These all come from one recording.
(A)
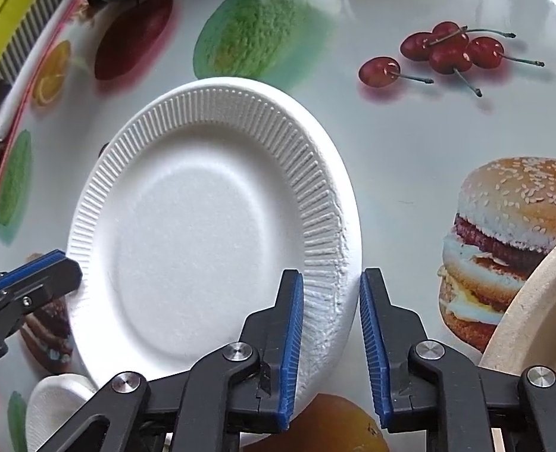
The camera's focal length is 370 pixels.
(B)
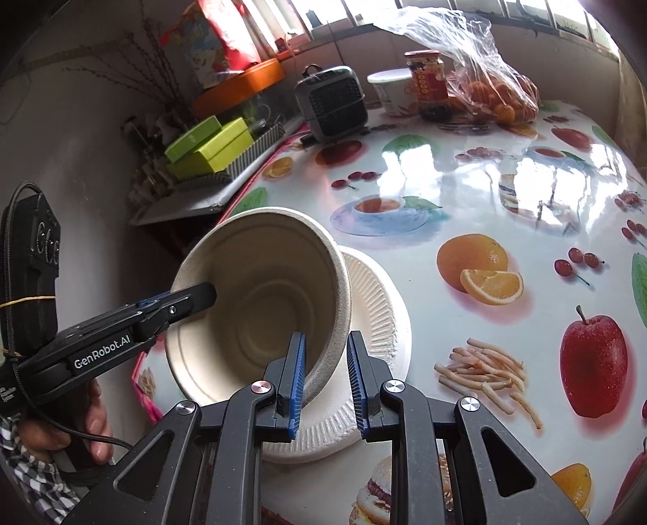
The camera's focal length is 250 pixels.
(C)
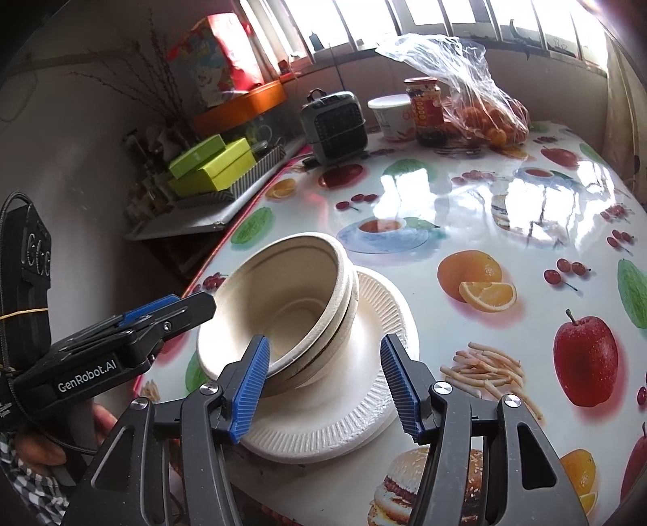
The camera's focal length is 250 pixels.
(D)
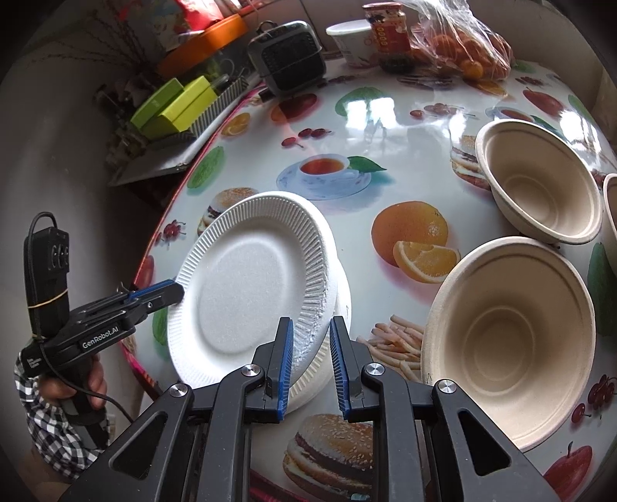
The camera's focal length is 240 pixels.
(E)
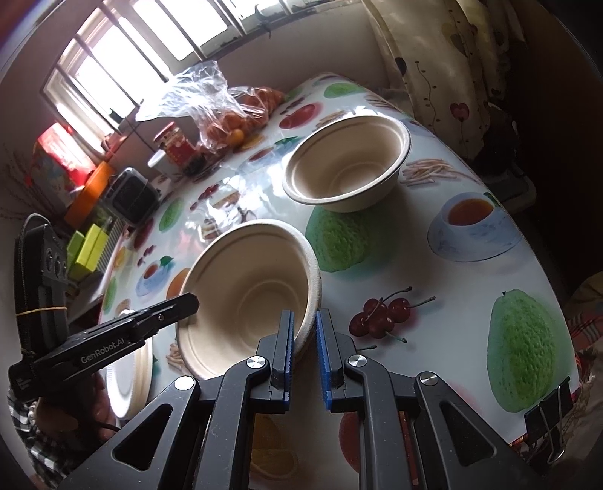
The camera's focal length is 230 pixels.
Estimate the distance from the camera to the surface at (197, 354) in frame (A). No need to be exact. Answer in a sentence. The camera is 158 mm from the surface at (197, 354) in frame (A).
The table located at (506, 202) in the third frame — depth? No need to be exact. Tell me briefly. Depth: 244 mm.
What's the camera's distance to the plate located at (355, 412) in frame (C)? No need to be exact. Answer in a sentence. It's roughly 140 mm from the lens.
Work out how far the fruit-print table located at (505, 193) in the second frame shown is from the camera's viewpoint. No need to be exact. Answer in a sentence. The camera is 208 mm from the fruit-print table located at (505, 193) in the second frame shown.
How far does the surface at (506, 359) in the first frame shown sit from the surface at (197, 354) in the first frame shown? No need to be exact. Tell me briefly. roughly 127 mm
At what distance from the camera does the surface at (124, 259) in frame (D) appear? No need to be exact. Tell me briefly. Somewhere near 883 mm.
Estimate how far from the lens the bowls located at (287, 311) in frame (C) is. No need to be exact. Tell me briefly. 217 mm or so.
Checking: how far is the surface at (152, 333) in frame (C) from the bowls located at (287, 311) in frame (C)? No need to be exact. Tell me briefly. Approximately 128 mm.
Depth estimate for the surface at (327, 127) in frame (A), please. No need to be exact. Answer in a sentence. The depth is 160 mm.
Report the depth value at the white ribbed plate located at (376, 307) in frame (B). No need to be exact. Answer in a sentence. The depth is 162 mm.
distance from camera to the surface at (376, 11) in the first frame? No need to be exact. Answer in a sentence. The surface at (376, 11) in the first frame sits about 161 mm away.
